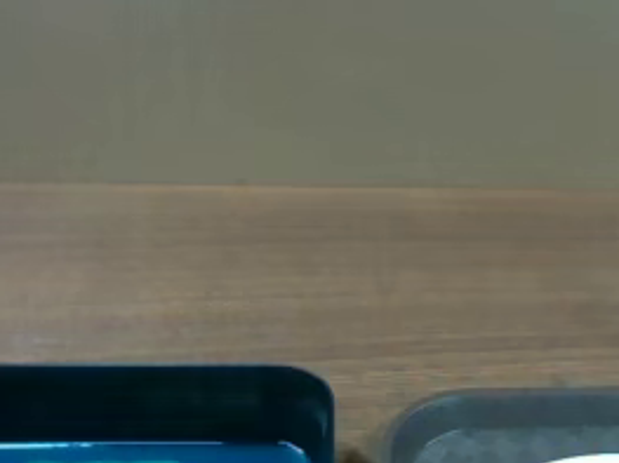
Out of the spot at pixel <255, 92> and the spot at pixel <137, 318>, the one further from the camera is the spot at pixel <255, 92>.
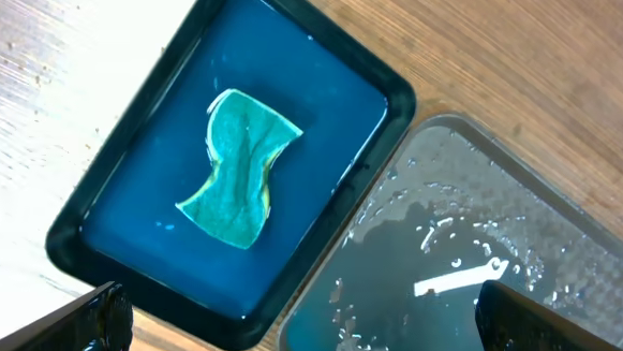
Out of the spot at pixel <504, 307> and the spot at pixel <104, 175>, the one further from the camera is the spot at pixel <104, 175>.
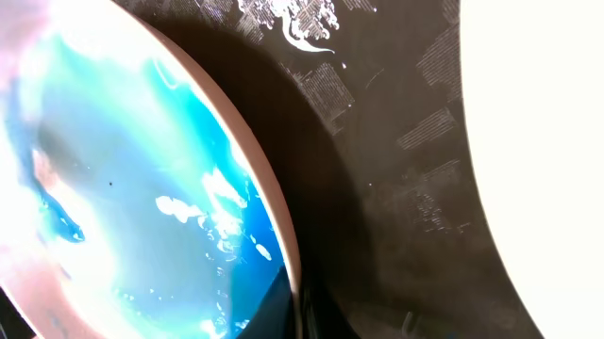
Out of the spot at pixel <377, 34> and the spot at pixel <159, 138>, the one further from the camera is the spot at pixel <159, 138>.
